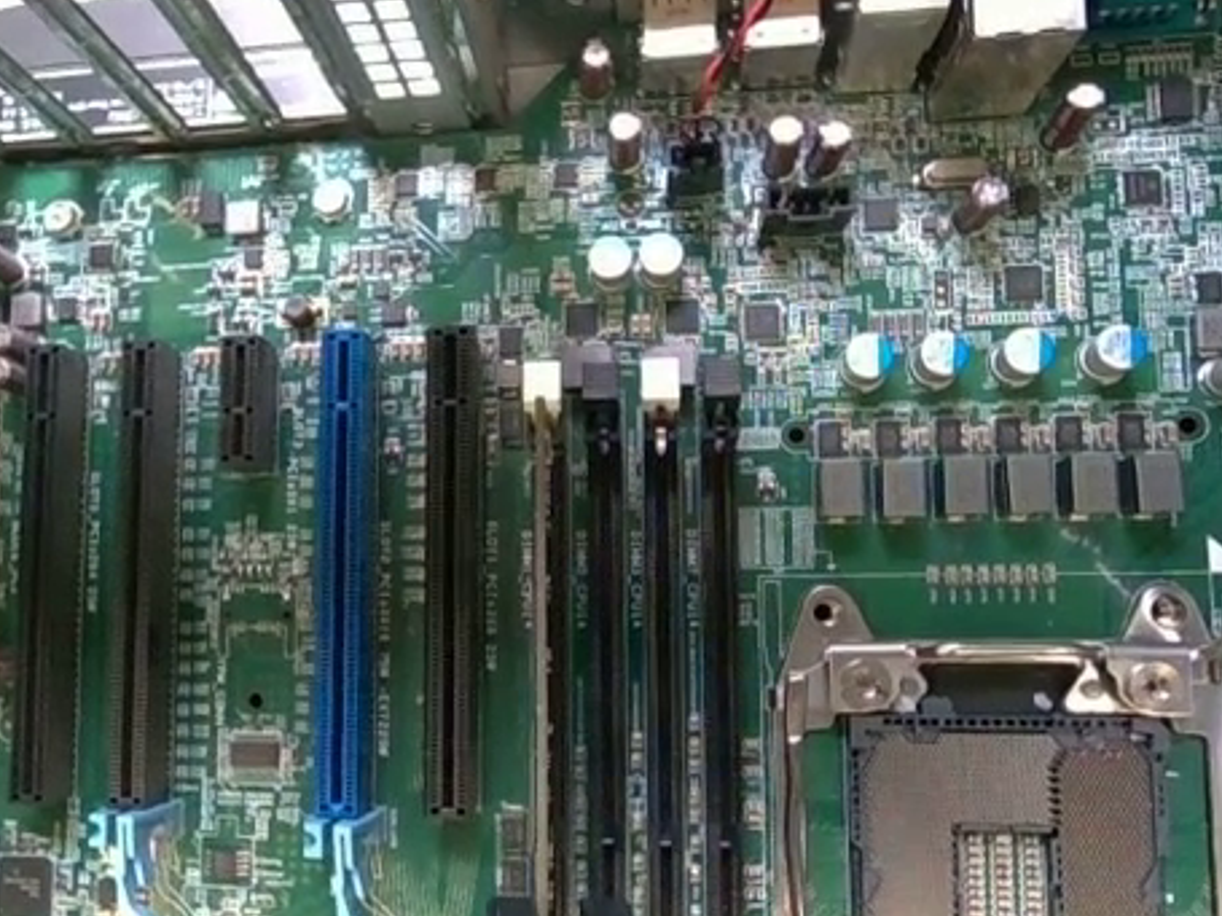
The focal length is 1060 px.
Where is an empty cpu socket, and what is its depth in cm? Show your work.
Position in the image: (1016, 882)
Opposite edges: (855, 891), (1158, 891)
Apparent size = 1158 - 855 = 303 px
Physical size ~ 4.9 cm
Distance from the camera = focal length * physical size / apparent size = 1060 * 4.9 / 303 = 17.1 cm
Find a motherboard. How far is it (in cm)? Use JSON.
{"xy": [235, 680], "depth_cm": 20.7}
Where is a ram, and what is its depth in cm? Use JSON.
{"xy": [541, 761], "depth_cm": 19.2}
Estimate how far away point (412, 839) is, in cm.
19.8
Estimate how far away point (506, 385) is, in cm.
20.4
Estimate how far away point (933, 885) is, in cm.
18.2
